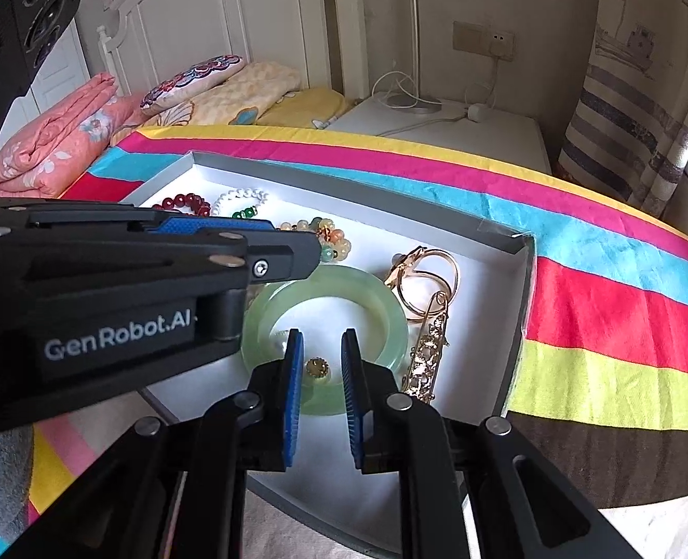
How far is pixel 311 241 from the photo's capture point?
11.8cm

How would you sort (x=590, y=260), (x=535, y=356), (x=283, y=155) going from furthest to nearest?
(x=283, y=155) > (x=590, y=260) > (x=535, y=356)

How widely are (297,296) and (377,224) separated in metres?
0.08

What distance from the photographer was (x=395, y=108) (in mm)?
743

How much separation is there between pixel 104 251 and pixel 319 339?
11.9 centimetres

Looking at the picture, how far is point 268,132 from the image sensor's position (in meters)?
0.34

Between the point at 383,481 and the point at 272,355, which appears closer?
the point at 383,481

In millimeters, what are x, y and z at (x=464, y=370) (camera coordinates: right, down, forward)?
(58, 44, 142)

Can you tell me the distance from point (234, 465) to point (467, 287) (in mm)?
153

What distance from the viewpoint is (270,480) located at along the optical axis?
0.12 meters

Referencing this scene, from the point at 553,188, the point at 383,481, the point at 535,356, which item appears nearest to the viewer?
the point at 383,481

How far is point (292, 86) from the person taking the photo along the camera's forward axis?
0.88 m

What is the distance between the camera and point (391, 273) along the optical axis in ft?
0.52

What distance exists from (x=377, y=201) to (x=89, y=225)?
0.16 metres

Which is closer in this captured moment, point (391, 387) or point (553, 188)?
point (391, 387)

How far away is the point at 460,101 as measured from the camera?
793 mm

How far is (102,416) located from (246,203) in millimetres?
183

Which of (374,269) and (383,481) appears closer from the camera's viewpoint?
(383,481)

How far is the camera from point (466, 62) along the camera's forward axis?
70.0cm

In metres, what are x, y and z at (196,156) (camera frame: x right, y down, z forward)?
(-0.137, -0.114, 0.259)

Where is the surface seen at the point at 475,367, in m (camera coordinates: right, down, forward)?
(0.064, 0.043, 0.142)

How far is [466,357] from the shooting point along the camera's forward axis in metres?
0.15

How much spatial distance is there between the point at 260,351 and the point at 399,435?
8.6 cm
